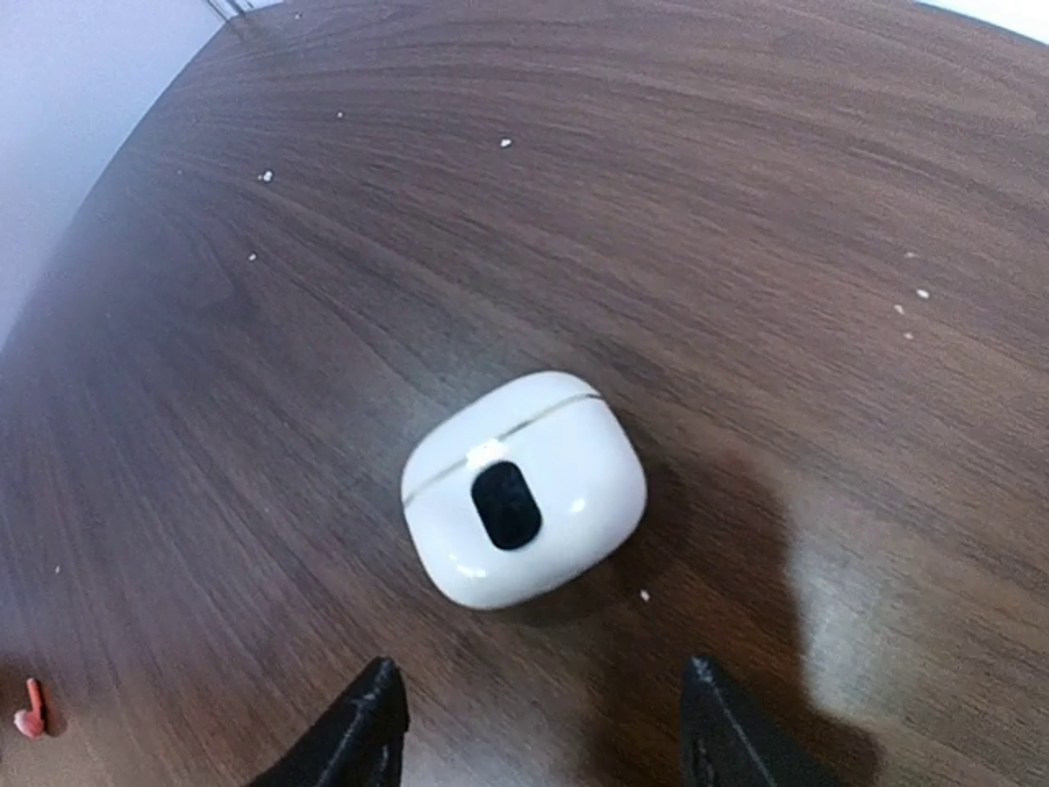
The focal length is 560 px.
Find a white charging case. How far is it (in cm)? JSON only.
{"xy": [522, 491], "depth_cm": 11.2}
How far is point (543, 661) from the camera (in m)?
0.12
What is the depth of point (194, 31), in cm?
46.4
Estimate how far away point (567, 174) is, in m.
0.17
